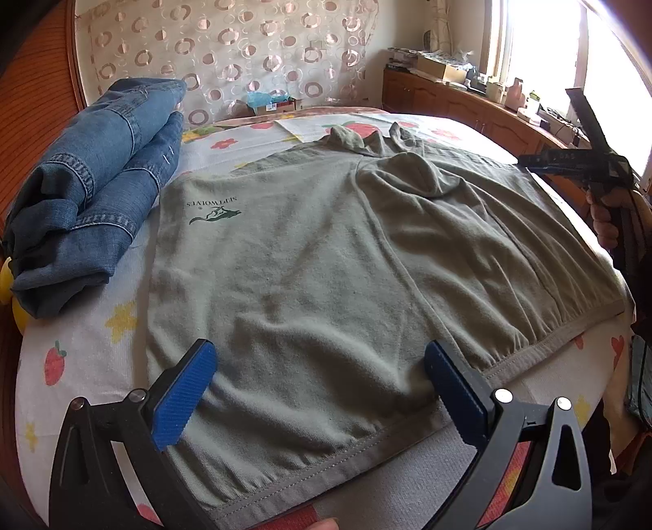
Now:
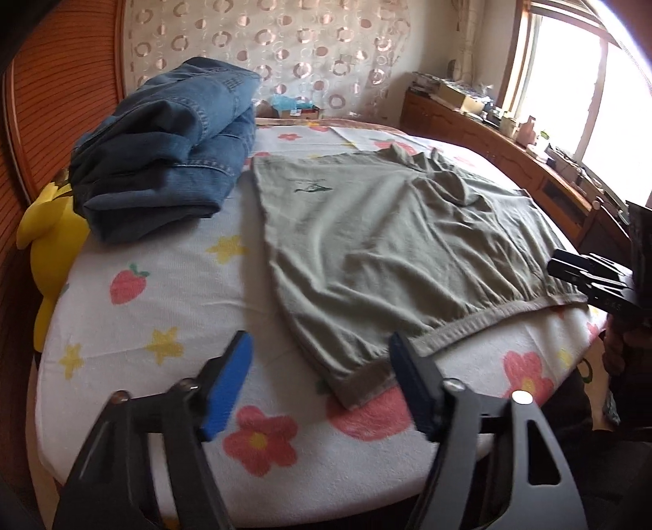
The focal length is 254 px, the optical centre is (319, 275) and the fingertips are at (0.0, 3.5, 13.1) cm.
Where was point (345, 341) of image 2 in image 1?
[211, 467]
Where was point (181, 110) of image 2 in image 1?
[55, 170]
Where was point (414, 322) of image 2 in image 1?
[320, 437]
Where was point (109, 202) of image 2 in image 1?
[24, 283]
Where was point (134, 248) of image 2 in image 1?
[59, 321]
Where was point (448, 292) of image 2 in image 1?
[394, 370]
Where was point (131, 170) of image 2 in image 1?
[35, 244]
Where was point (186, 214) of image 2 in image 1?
[83, 285]
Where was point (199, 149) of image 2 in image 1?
[91, 202]
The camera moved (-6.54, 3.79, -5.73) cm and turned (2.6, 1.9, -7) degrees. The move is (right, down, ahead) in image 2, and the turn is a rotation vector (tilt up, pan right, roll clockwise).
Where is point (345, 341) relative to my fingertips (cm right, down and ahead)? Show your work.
Same point in image 1: (211, 467)
Lens distortion: too large to triangulate
Depth by eye: about 12.4 cm
Right of the camera = (x - centre x) * depth / focal length = (345 - 319) * 12.4 / 254 = 1.3 cm
Down from the camera = (y - centre y) * depth / focal length = (341 - 275) * 12.4 / 254 = 3.2 cm
From the fingertips = (right, down, depth) - fingertips = (1.3, 3.2, 12.4) - (0.0, 3.5, 13.1) = (1.3, -0.3, -0.7) cm
Between the fingers? yes
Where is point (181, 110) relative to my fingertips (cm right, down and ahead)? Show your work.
Same point in image 1: (55, 170)
Lens distortion: too large to triangulate
Depth by eye: about 14.1 cm
Right of the camera: about -10.5 cm
Down from the camera: about -12.6 cm
From the fingertips = (right, down, depth) - fingertips = (-10.5, -12.6, 14.1) - (0.0, 3.5, 13.1) = (-10.5, -16.1, 1.0) cm
Between the fingers? no
